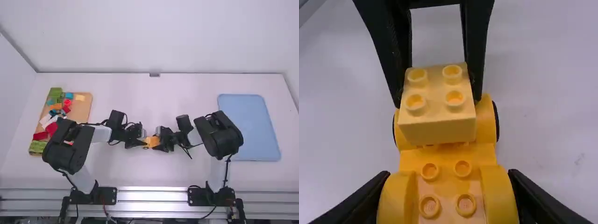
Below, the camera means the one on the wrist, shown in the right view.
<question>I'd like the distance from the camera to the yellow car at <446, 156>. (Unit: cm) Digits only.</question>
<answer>9.6</answer>
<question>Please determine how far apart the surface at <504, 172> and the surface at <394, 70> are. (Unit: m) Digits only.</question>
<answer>0.069</answer>
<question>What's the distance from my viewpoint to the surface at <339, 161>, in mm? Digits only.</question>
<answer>127</answer>
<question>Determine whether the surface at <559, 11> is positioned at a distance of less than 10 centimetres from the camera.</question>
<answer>no</answer>
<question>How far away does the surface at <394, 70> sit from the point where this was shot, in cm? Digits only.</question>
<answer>8.6</answer>
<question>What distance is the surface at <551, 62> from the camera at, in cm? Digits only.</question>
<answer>16.0</answer>
